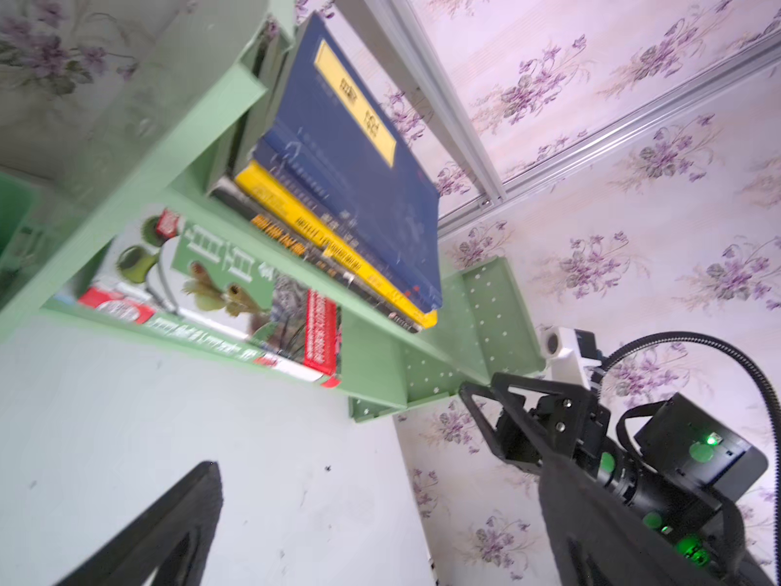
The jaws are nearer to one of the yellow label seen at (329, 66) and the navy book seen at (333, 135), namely the navy book.
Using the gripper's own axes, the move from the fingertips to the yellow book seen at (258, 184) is seven centimetres to the left, six centimetres up and eleven centimetres forward.
